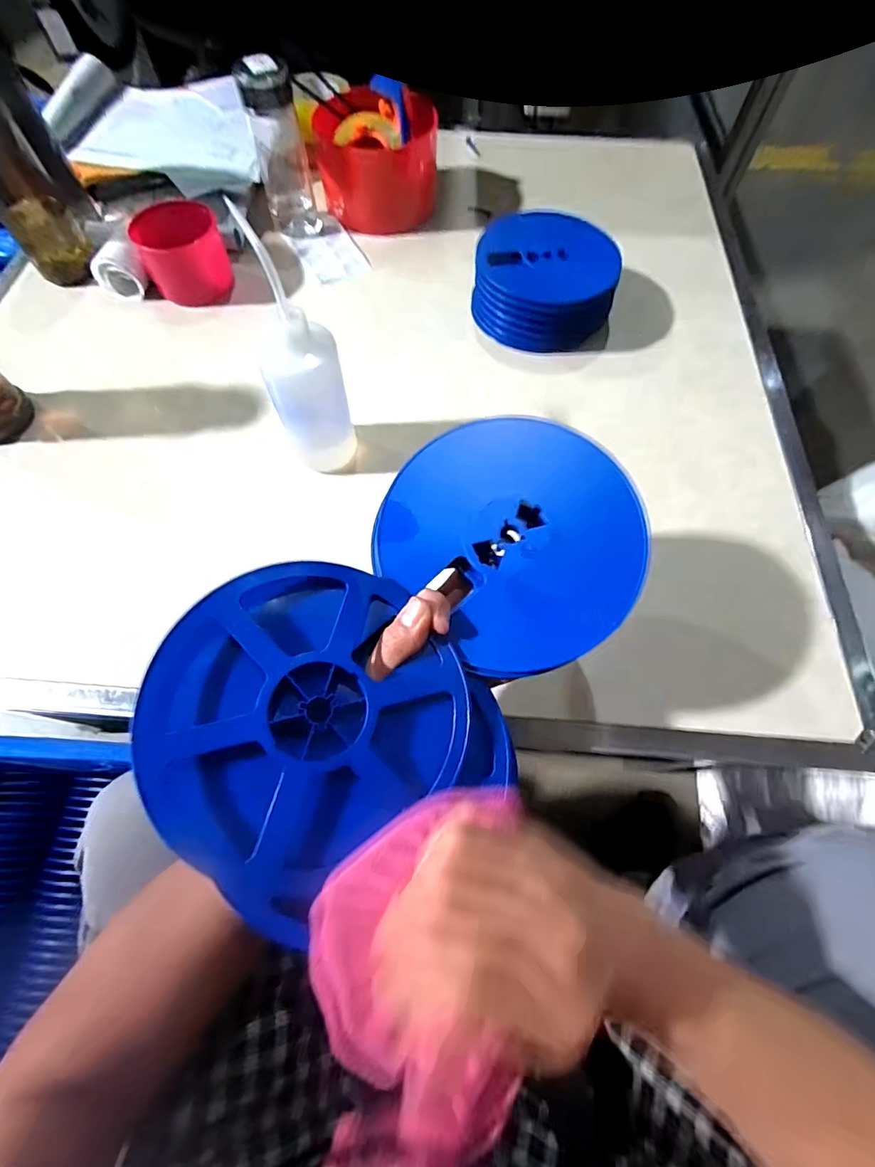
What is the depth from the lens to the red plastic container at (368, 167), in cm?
69.2
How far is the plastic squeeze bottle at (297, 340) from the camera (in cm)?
44.0
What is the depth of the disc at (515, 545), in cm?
31.1
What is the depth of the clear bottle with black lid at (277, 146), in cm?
64.3
